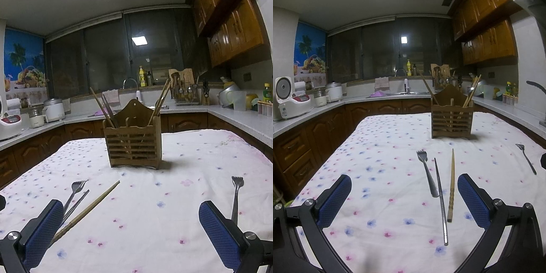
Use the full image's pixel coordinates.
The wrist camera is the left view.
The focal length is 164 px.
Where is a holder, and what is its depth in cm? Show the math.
Pixel: (134, 143)
Edges: (130, 100), (133, 166)
Size in the image = sqrt((133 - 130)^2 + (166 - 100)^2) = 66 px
True size ≈ 18.9 cm
Distance from the camera = focal length * true size / size in the image = 164 * 18.9 / 66 = 47.0 cm
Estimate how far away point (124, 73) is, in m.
1.993
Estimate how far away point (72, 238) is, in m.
0.221
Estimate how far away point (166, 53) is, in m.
1.790
